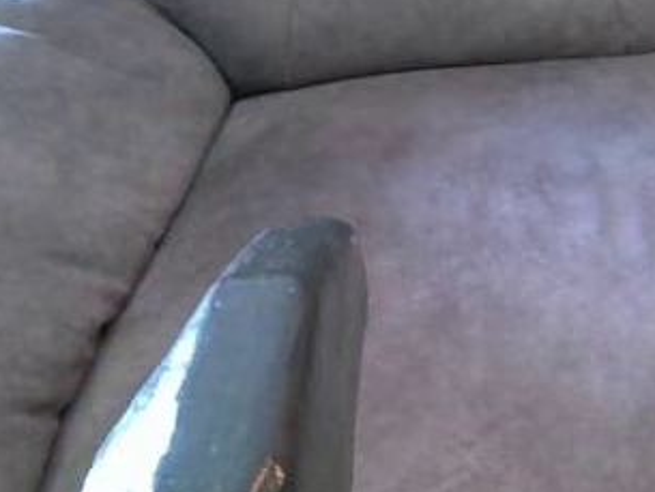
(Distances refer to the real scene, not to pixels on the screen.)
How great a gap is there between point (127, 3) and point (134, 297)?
281mm

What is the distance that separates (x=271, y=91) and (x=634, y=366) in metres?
0.439

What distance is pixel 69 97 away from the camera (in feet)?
2.002

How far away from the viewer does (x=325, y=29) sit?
28.07 inches

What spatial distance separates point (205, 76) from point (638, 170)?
1.222 ft

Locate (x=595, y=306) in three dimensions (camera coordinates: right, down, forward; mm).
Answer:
(143, 32, 450)

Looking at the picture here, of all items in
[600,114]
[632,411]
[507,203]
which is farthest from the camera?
[600,114]

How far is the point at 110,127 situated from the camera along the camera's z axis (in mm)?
615

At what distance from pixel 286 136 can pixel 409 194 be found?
0.151 metres

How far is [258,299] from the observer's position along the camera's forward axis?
7.2 centimetres

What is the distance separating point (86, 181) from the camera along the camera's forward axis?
1.868ft

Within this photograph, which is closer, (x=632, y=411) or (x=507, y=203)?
(x=632, y=411)

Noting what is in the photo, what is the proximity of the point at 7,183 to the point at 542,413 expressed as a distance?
0.334m

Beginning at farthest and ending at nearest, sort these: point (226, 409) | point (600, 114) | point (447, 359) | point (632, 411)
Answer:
point (600, 114), point (447, 359), point (632, 411), point (226, 409)

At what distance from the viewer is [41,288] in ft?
1.638

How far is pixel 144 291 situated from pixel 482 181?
0.224 metres

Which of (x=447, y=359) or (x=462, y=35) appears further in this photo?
(x=462, y=35)

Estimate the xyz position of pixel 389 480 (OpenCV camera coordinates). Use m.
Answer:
(0.029, 0.111, 0.411)

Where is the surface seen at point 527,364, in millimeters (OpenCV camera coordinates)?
(101, 60, 433)

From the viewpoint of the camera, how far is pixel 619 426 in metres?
0.400

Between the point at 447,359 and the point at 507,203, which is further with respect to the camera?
the point at 507,203

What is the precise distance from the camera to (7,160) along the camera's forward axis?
54.1cm

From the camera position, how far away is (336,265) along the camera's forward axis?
0.080 metres
